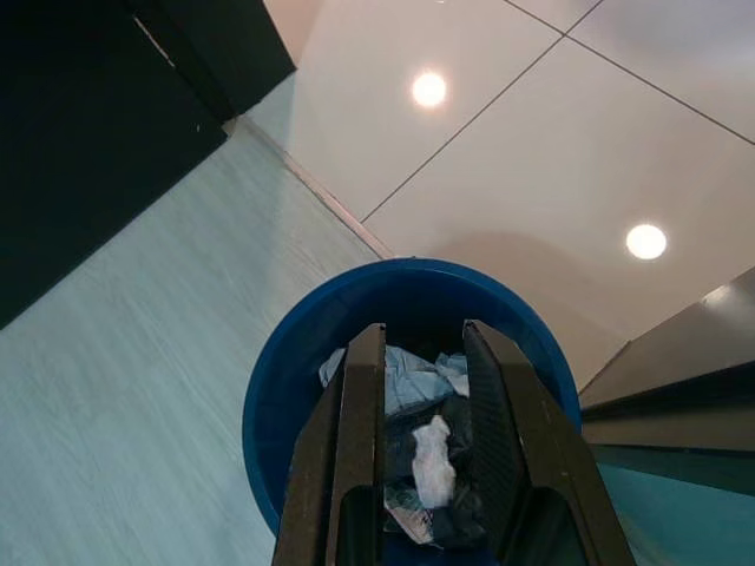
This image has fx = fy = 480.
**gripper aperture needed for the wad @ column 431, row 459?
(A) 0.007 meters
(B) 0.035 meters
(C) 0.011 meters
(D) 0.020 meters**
B

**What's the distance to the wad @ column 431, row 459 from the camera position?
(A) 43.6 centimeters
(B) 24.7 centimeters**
A

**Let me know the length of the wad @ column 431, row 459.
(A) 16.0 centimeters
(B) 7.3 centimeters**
B

